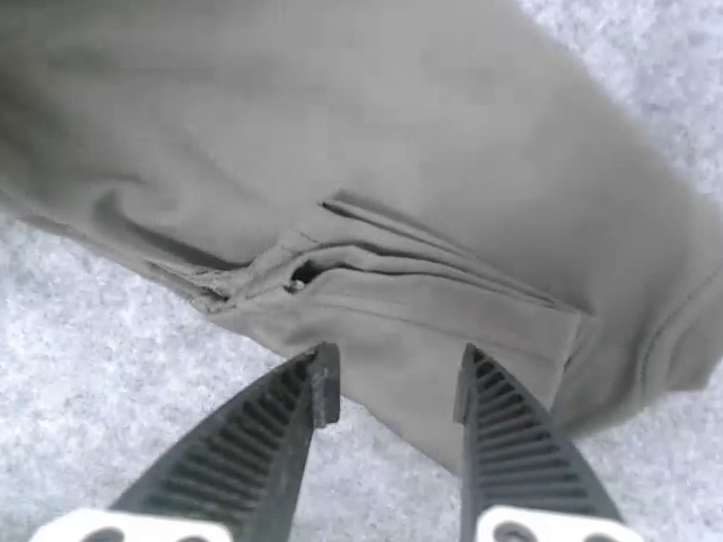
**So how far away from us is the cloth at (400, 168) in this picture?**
approx. 18.4 centimetres

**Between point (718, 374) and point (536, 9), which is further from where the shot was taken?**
point (718, 374)

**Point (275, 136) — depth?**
approx. 17.8 centimetres

